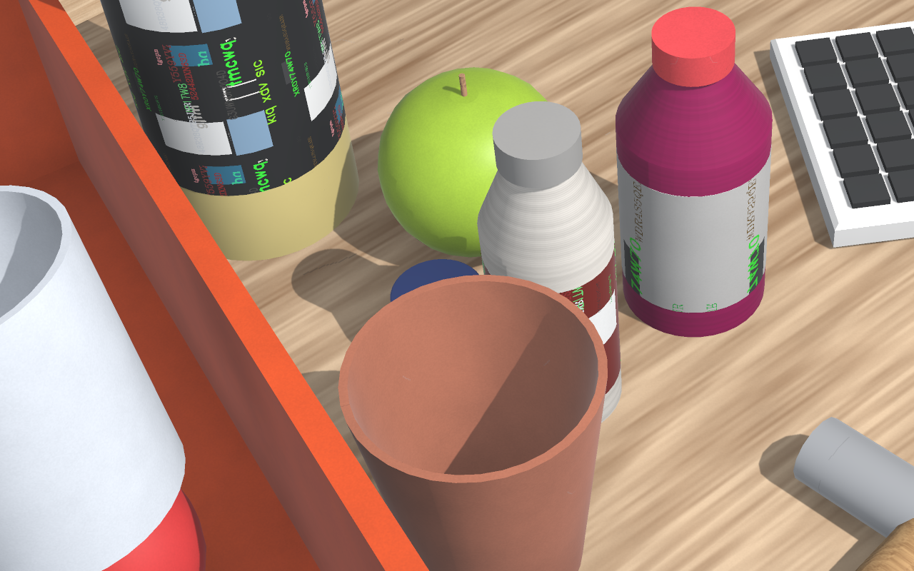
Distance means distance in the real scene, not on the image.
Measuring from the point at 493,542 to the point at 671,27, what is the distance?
198mm

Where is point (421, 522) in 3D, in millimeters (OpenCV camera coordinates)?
(-11, 77, 514)

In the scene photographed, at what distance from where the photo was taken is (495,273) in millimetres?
565

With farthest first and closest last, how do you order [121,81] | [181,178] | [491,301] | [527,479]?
[121,81]
[181,178]
[491,301]
[527,479]

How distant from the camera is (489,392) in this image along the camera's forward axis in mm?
572

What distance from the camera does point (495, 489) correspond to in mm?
487

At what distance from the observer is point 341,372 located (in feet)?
1.700

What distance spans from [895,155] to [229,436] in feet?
1.007

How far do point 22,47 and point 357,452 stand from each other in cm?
24.6

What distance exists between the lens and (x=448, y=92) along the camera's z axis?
25.66 inches

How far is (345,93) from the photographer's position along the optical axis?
778 millimetres

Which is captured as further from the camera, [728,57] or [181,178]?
[181,178]

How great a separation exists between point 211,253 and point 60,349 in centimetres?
8.3

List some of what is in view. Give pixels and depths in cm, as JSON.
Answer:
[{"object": "bottle", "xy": [693, 180], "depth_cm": 58.3}]

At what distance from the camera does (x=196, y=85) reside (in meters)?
0.631

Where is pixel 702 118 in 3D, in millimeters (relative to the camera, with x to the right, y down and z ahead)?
(89, -60, 574)

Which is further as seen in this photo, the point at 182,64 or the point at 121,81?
the point at 121,81

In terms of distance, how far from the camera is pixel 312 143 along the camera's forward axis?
0.674 m
